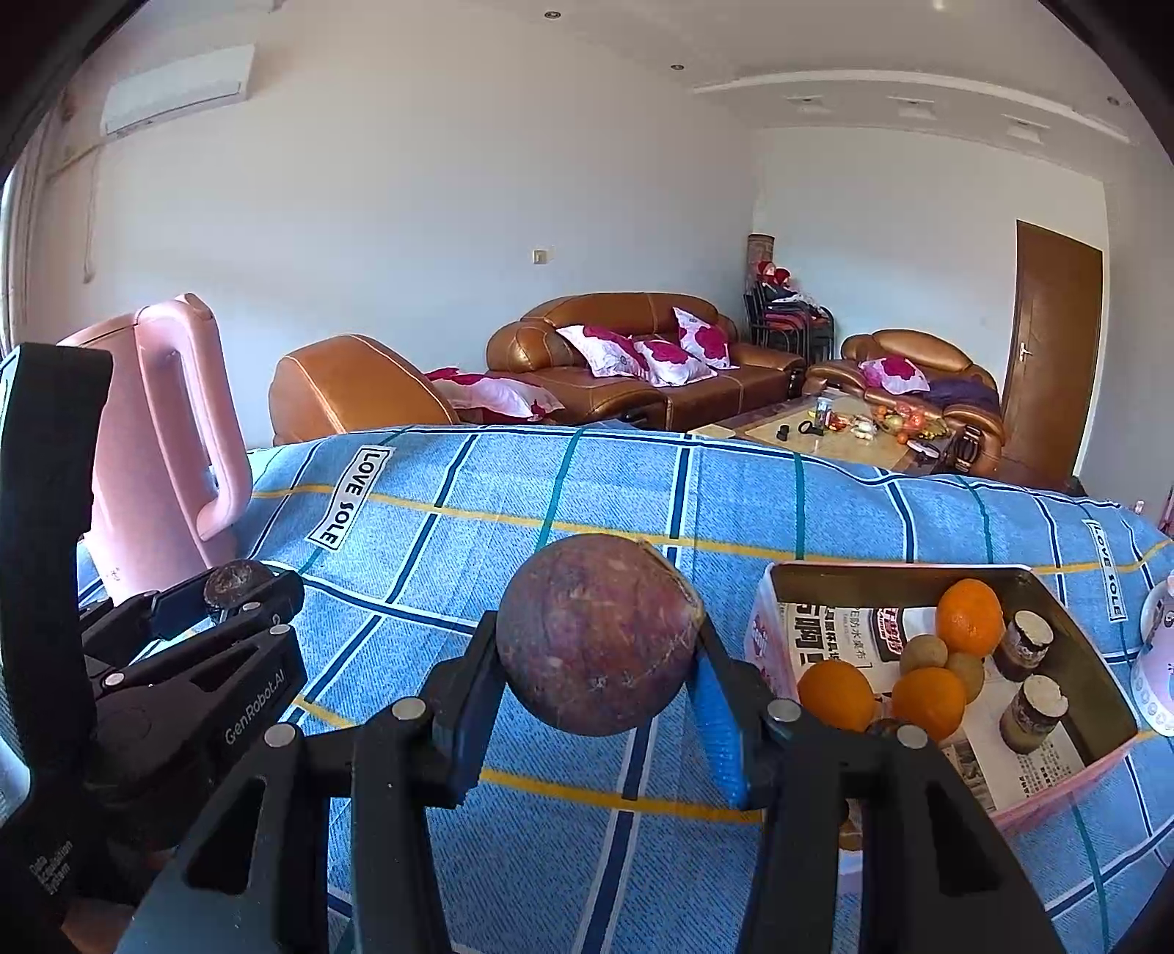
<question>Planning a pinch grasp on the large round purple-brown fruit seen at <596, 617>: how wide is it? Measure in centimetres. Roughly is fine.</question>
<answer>5 cm</answer>
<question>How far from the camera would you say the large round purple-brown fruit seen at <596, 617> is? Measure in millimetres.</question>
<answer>94 mm</answer>
